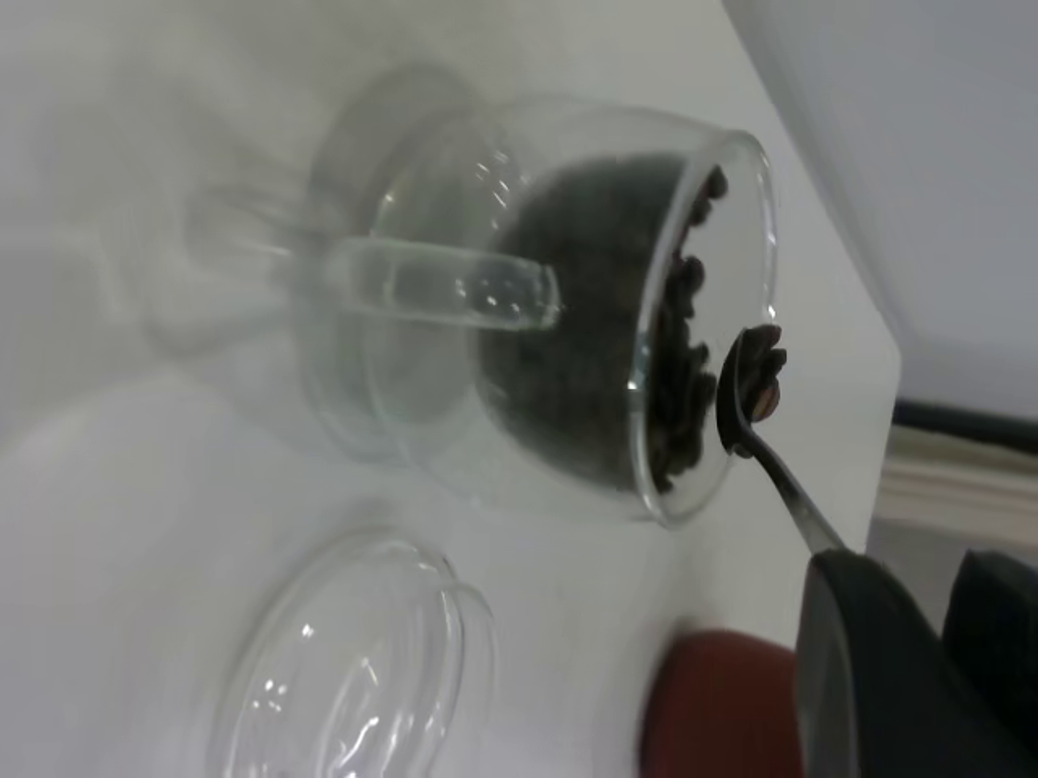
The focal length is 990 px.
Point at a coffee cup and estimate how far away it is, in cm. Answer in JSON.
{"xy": [553, 310], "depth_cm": 19.5}
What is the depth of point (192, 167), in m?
0.19
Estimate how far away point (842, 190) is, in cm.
60.2
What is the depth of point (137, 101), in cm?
17.4
